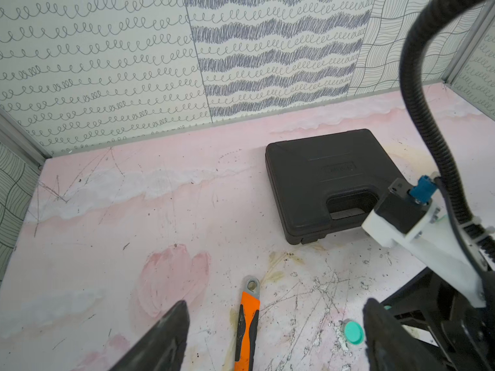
If you want to line up with the black case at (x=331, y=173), is it a left or a right move? Return JSON. Answer: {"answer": "right"}
What is the fingertip distance to the teal cap in millimeters? Return JSON. Answer: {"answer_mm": 274}
How far should you strafe to line up with the orange-handled wrench in millimeters? Return JSON. Count right as positive. Answer: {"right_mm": -38}
How much more forward travel do the fingers need to be level with the black case in millimeters? Return JSON. Answer: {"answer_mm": 296}
Tell me the along-axis distance from the gripper's tips to the orange-handled wrench. Give it in millimeters. Return JSON. Answer: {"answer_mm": 144}
